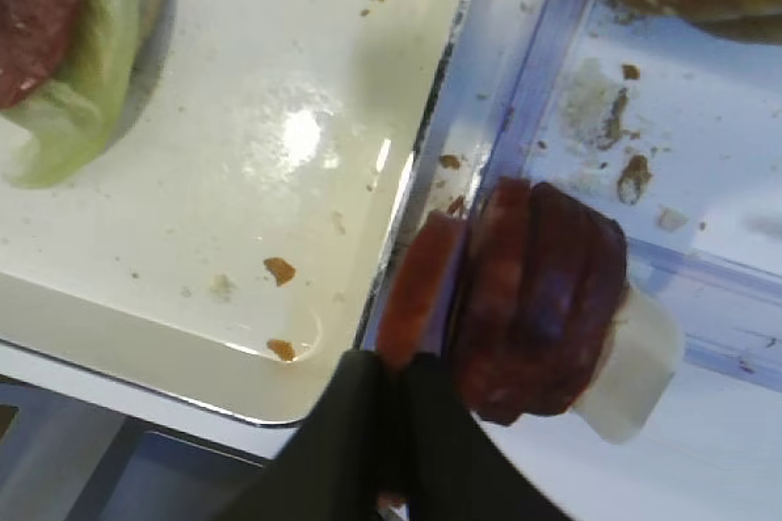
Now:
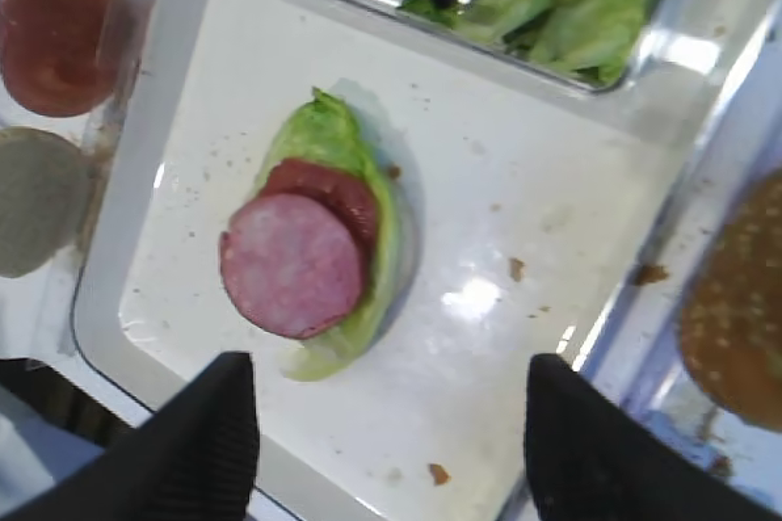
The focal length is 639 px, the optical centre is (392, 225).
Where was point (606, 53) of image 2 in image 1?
out of view
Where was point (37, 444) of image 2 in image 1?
out of view
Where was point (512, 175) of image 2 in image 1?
out of view
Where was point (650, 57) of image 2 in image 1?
out of view
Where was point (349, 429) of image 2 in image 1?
[142, 243]
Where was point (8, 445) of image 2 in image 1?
out of view
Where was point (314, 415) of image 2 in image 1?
[85, 236]
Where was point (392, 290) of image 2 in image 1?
[141, 7]
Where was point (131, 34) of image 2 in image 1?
out of view
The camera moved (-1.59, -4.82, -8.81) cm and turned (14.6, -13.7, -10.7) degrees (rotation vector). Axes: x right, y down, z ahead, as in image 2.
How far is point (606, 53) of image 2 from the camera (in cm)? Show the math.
Match in image 1: out of view, so can't triangulate
Depth: about 22.0 cm
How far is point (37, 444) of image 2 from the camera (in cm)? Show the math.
Match in image 1: out of view, so can't triangulate
Depth: about 47.9 cm
